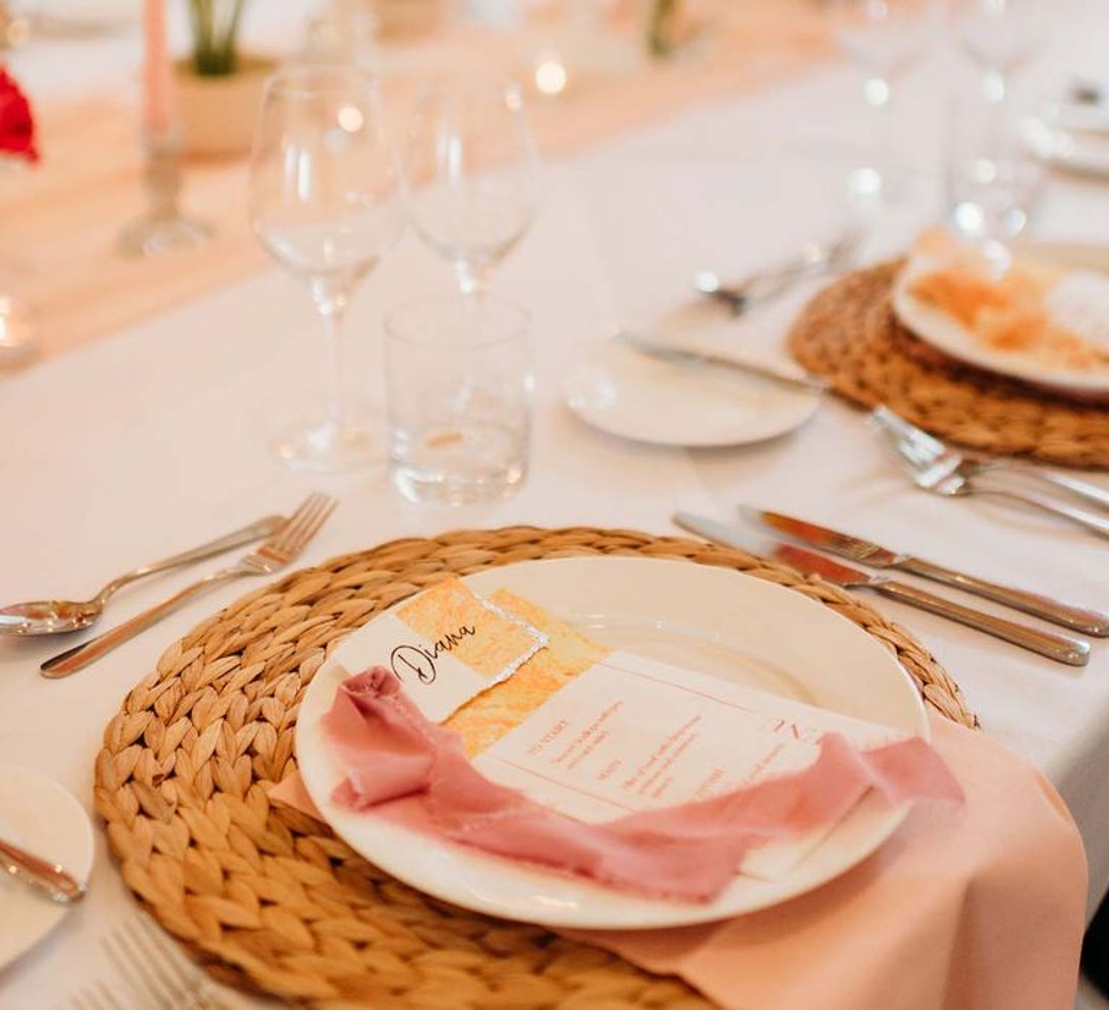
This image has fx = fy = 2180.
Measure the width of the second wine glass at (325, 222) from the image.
0.083m
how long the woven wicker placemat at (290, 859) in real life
It's 0.341m long.
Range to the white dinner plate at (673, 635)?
Depth: 0.996m.
